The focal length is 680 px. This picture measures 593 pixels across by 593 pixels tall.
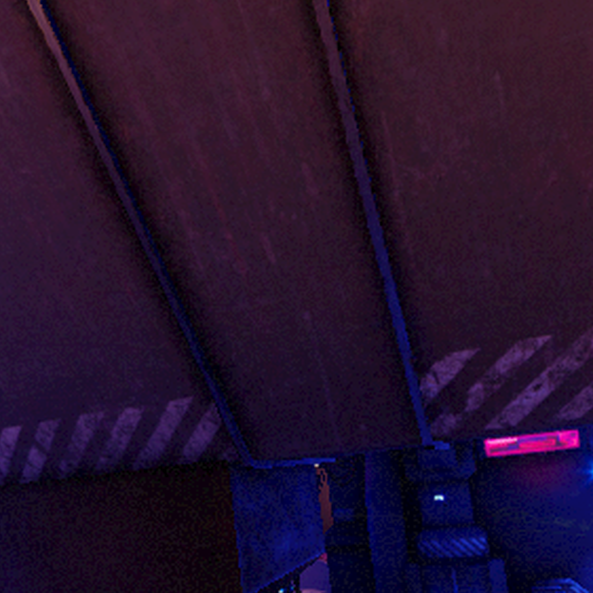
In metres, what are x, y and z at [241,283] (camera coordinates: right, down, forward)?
(-0.40, -0.06, 4.61)

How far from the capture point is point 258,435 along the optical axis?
5353 mm

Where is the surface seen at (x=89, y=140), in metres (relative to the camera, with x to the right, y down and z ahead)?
(-1.29, -0.94, 4.17)

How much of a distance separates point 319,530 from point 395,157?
524 cm

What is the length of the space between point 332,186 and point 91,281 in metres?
1.81

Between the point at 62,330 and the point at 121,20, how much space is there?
2257mm

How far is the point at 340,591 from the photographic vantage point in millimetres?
31918

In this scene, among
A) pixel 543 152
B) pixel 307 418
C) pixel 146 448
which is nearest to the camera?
pixel 543 152

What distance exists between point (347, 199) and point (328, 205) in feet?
0.39

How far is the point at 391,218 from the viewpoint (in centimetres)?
428

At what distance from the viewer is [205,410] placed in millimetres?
5266

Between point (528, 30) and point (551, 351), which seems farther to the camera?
point (551, 351)

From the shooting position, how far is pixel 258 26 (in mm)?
3773

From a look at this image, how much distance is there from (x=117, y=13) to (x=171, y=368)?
2.43m

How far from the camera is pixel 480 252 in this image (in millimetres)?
4350

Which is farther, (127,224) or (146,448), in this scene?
(146,448)

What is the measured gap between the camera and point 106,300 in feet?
15.7

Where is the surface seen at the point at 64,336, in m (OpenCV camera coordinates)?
(-1.80, 0.32, 5.00)

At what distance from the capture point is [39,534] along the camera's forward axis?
5855 millimetres

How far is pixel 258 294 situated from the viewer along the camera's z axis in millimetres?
4646

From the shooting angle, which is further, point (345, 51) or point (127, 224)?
point (127, 224)

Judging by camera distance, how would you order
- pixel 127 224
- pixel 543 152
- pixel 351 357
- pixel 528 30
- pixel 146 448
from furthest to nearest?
pixel 146 448, pixel 351 357, pixel 127 224, pixel 543 152, pixel 528 30

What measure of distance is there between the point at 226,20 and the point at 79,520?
4334mm
